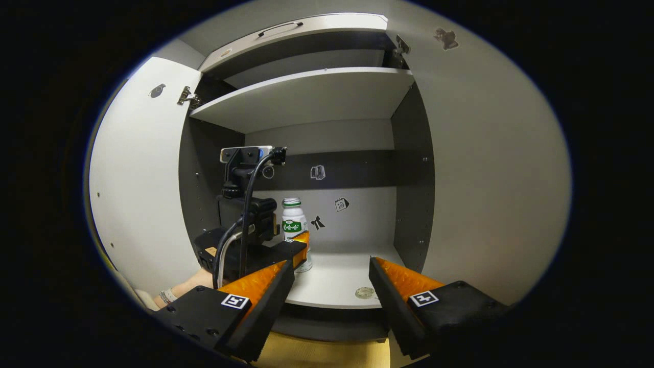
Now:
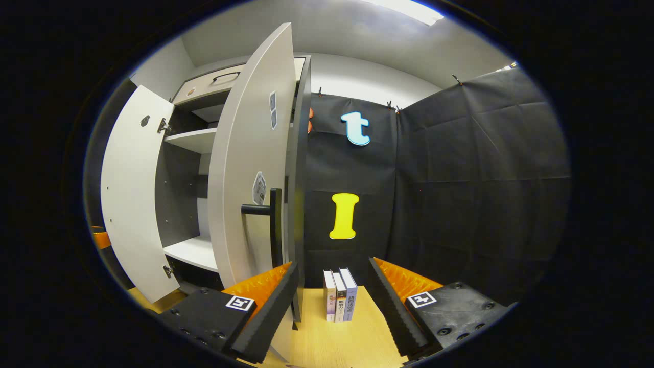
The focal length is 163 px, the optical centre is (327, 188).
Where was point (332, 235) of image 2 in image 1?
hidden
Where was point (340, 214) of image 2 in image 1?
hidden
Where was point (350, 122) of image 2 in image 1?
hidden
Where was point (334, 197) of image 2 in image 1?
hidden
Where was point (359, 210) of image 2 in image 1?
hidden
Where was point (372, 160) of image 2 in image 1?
hidden
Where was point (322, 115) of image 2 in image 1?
hidden
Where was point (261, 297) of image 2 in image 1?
on the gripper
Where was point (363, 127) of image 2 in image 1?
hidden
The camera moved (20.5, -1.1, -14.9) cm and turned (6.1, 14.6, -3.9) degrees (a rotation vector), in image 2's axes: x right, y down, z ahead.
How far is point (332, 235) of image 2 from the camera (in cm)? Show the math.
In image 1: hidden, so can't triangulate
Estimated depth ≈ 101.3 cm
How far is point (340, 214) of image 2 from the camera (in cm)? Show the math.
In image 1: hidden, so can't triangulate
Estimated depth ≈ 102.7 cm
